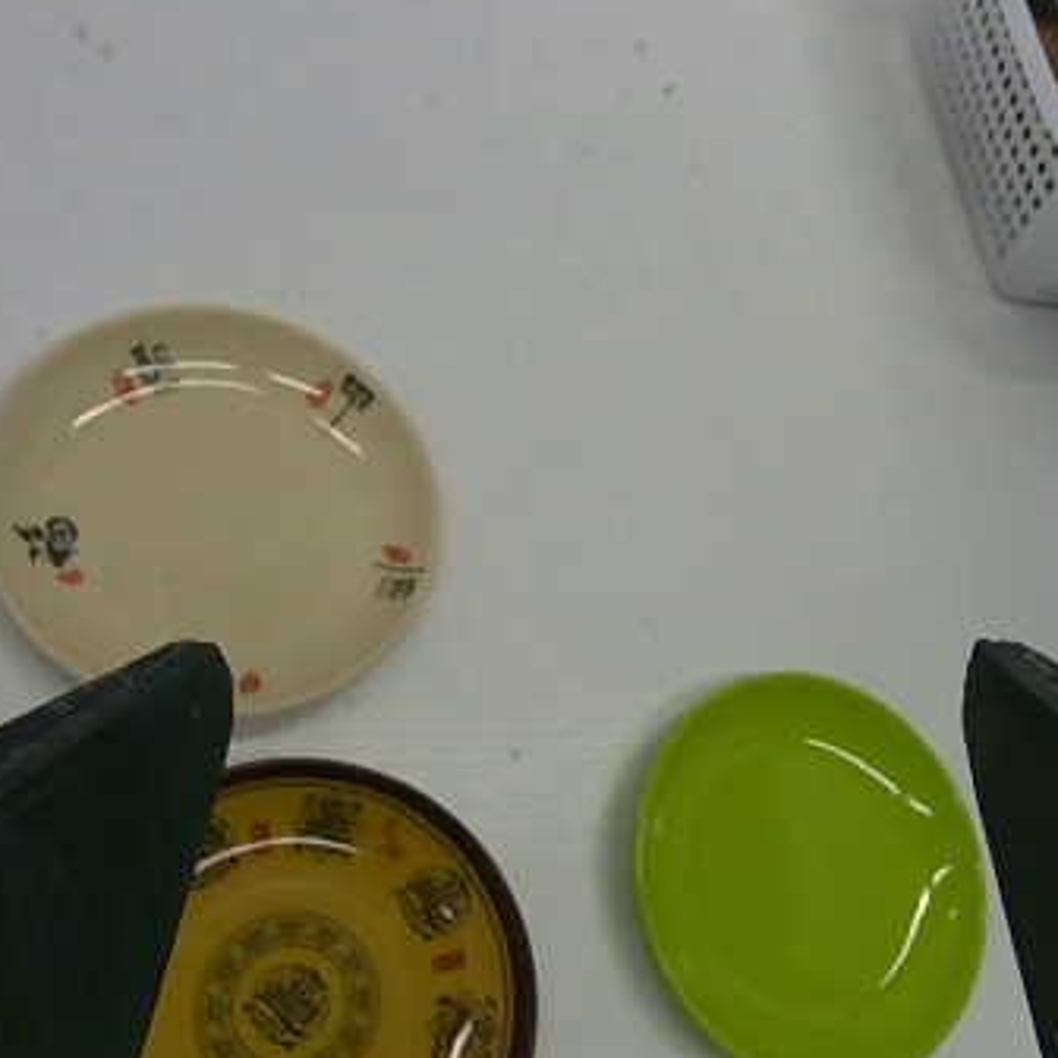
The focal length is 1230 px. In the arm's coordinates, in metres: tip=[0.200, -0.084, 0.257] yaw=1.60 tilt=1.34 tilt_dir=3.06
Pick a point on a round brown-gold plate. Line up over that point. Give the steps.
Round brown-gold plate: pixel (307, 1006)
Going straight down, the gripper lands at: (267, 931)
Gap right in the image: about 0.014 m
Gap up in the image: about -0.021 m
Image right, in the arm's axes = (cos(yaw), sin(yaw)) = (cos(1.60), sin(1.60)) = (-0.029, 1.000)
Image up, in the arm's axes = (-sin(yaw), cos(yaw)) = (-1.000, -0.029)
Move = gap right * image right + gap up * image up = 0.014 * (-0.029, 1.000) + (-0.021) * (-1.000, -0.029) = (0.021, 0.015) m
Target = tip + move = (0.200, -0.084) + (0.021, 0.015) = (0.221, -0.069) m
Length of the move = sqrt(0.021^2 + 0.015^2) = 0.026 m
Lined up to begin with (within 0.02 m)? 0.026 >= 0.02, so no
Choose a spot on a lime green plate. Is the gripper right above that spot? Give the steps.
Lime green plate: pixel (820, 870)
Going straight down, the gripper lands at: (267, 931)
Gap right in the image: about 0.199 m
Gap up in the image: about 0.030 m
Image right, in the arm's axes = (cos(yaw), sin(yaw)) = (cos(1.60), sin(1.60)) = (-0.029, 1.000)
Image up, in the arm's axes = (-sin(yaw), cos(yaw)) = (-1.000, -0.029)
Move = gap right * image right + gap up * image up = 0.199 * (-0.029, 1.000) + 0.030 * (-1.000, -0.029) = (-0.036, 0.198) m
Target = tip + move = (0.200, -0.084) + (-0.036, 0.198) = (0.164, 0.114) m
Length of the move = sqrt((-0.036)^2 + 0.198^2) = 0.201 m
Lined up (within 0.02 m)? 0.201 >= 0.02, so no
